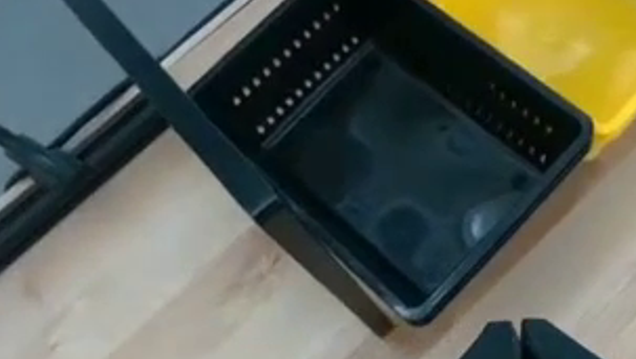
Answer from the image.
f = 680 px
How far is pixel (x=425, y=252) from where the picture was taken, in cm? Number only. 36.8
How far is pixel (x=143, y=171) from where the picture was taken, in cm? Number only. 46.4
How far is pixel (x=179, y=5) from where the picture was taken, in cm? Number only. 169.2
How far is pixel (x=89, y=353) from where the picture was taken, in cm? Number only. 42.4
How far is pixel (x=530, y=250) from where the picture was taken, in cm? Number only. 36.9
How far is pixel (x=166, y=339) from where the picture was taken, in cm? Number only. 41.3
